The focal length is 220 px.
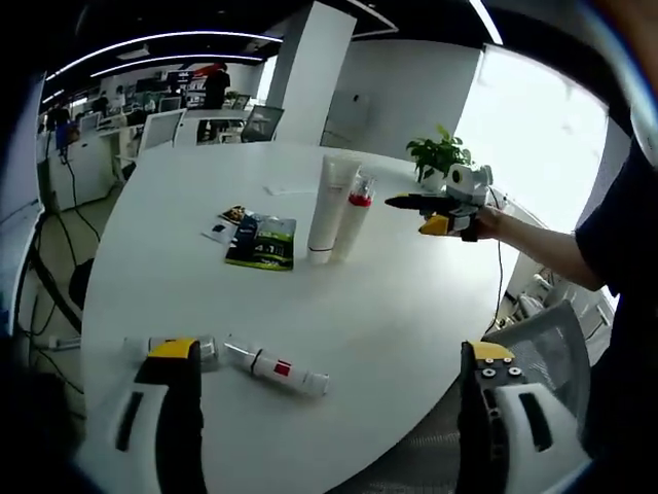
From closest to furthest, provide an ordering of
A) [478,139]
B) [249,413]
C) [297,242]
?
[249,413], [297,242], [478,139]

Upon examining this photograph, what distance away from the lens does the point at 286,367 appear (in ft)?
0.651

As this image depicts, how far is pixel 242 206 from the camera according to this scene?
469 millimetres

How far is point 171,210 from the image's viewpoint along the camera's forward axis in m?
0.389

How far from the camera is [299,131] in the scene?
2675mm

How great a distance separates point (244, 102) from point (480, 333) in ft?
13.263

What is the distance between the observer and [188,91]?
8.360 feet

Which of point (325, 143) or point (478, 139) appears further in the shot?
point (325, 143)

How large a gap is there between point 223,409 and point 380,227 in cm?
50.8

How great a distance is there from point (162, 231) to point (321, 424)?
425 millimetres

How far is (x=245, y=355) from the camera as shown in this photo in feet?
0.651

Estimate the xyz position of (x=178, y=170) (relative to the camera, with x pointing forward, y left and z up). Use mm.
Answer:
(556, 518, 256)

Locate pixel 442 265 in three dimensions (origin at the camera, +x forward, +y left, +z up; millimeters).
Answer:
(491, -273, -45)

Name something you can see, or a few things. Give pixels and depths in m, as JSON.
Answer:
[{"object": "small bottle", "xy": [276, 368], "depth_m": 0.195}, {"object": "white tube", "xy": [333, 206], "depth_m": 0.314}, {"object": "table", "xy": [411, 309], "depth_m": 0.349}]

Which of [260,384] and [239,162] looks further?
[239,162]

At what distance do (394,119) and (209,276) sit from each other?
10.069 ft

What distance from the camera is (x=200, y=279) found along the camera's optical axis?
0.931ft

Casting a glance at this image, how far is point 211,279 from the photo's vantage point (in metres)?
0.289
